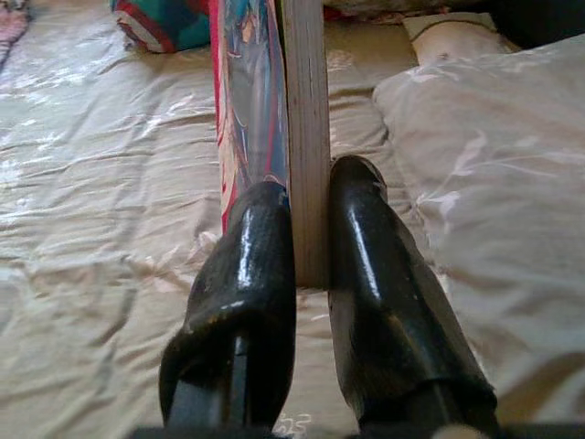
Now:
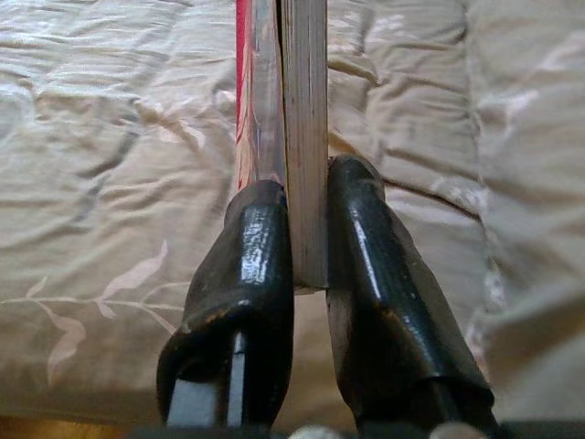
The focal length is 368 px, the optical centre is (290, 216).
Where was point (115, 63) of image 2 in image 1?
[98, 225]
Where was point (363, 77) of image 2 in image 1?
hidden
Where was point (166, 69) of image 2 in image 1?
[146, 220]
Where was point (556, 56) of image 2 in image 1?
[463, 162]
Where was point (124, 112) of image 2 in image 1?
[119, 272]
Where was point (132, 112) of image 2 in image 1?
[126, 269]
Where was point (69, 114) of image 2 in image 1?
[68, 286]
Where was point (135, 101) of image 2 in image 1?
[126, 258]
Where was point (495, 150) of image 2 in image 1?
[442, 243]
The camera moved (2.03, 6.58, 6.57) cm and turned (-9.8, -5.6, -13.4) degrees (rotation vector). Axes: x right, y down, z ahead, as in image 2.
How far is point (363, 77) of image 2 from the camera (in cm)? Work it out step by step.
In image 1: hidden, so can't triangulate
Estimated depth ≈ 47.8 cm
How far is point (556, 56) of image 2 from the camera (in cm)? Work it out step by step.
In image 1: (463, 162)
Lens distortion: small
Corrected for the turn = (463, 162) rotated by (9.8, 5.6, 13.4) degrees = (532, 142)
Disparity in y = 142 - 56 = 86 px
Pixels from centre = 142 - 216 = -74 px
Depth = (focal length · move down - pixels from centre · move ahead) / disparity = (368 · 6.58 - (-74) · 6.57) / 86 = (2421.44 - (-486.18)) / 86 = 2907.62 / 86 = 33.8 cm
